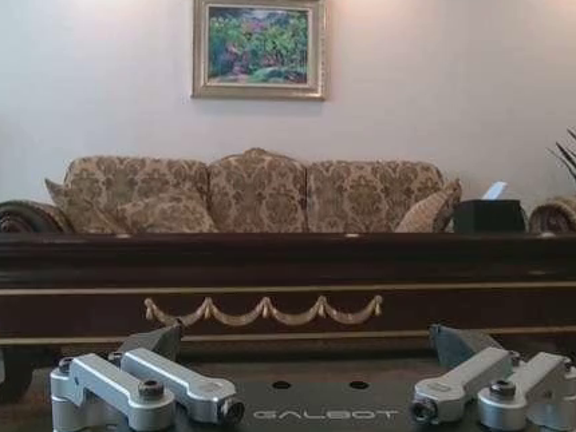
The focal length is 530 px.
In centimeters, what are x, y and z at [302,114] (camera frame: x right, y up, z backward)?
(8.0, 59.2, -303.5)

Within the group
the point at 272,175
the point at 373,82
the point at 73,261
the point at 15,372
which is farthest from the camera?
the point at 373,82

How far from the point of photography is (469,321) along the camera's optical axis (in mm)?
1000

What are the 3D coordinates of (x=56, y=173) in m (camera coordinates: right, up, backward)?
(-1.274, 0.237, -2.854)

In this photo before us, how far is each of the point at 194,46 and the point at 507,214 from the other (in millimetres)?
2281

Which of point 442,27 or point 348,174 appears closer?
point 348,174

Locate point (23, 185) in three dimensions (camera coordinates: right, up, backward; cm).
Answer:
(-145.7, 17.1, -284.5)

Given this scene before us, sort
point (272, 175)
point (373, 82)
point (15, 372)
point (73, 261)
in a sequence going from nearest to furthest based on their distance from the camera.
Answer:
1. point (73, 261)
2. point (15, 372)
3. point (272, 175)
4. point (373, 82)

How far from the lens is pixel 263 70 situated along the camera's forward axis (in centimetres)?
301.7

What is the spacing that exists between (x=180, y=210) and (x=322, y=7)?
1.521 metres

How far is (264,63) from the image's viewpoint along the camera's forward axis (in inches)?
118.84

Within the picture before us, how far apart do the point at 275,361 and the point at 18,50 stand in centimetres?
225.0

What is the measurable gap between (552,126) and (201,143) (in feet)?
6.961

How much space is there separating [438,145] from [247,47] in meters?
1.260

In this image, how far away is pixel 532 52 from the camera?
10.527ft

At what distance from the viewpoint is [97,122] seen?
291.0 centimetres

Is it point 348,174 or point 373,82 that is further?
point 373,82

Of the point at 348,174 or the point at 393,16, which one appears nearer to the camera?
the point at 348,174

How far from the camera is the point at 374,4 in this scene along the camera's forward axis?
10.236ft

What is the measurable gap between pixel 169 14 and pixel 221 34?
323mm

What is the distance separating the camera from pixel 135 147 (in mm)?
2926

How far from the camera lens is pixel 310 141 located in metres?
3.029

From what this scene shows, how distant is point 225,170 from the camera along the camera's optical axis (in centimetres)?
271.7
